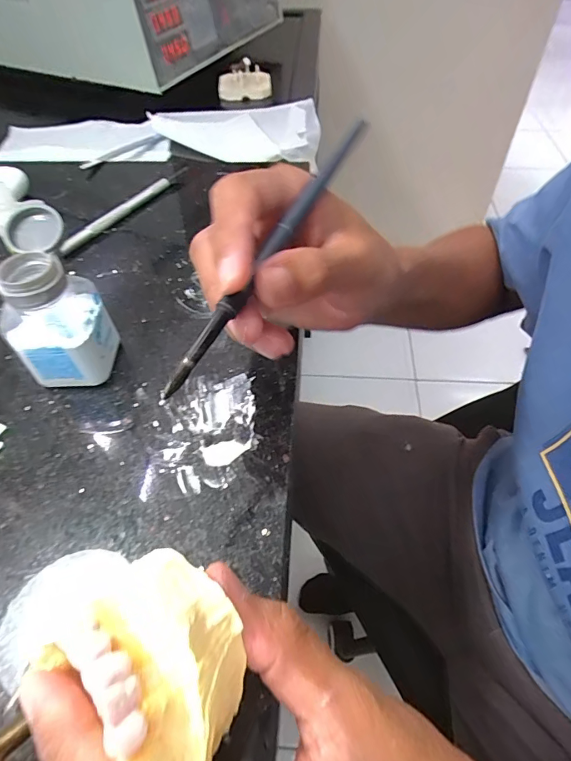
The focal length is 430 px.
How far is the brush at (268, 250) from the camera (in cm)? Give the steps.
Edge pixels: (367, 122), (162, 398)
True size across the view ≈ 13.9 cm
Size in pixels = √((367 − 162)² + (398 − 122)²) = 344 px
Depth = focal length × true size / size in pixels = 430 × 13.9 / 344 = 17.4 cm
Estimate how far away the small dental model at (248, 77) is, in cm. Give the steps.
Edge pixels: (217, 84), (272, 84)
True size across the view ≈ 7.0 cm
Size in pixels = 272 − 217 = 55 px
Depth = focal length × true size / size in pixels = 430 × 7.0 / 55 = 54.7 cm
